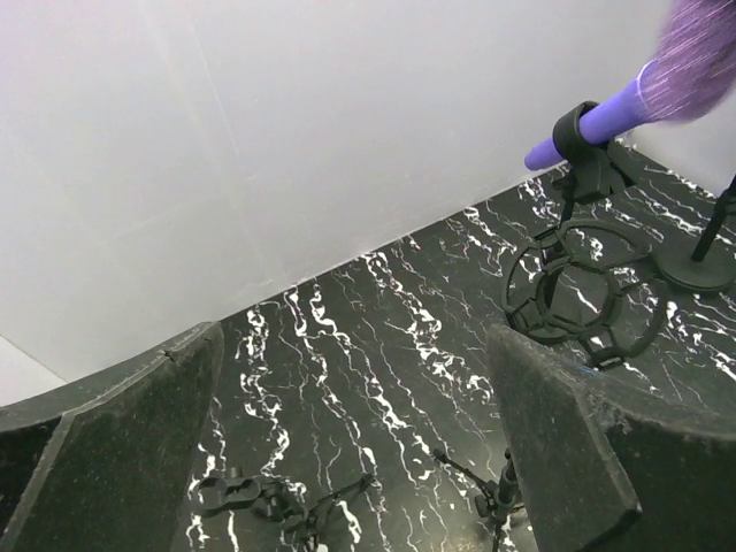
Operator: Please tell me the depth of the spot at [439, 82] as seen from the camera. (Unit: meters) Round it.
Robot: The camera is 0.69 meters from the spot at [439, 82].
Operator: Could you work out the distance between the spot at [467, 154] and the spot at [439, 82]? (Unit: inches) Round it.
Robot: That's roughly 6 inches.
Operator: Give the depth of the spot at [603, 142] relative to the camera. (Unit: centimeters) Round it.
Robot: Depth: 44 centimeters.
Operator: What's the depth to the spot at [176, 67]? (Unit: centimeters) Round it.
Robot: About 53 centimeters from the camera.
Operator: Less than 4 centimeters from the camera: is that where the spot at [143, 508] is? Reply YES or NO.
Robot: NO
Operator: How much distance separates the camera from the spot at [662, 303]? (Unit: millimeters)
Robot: About 278 millimeters from the camera.
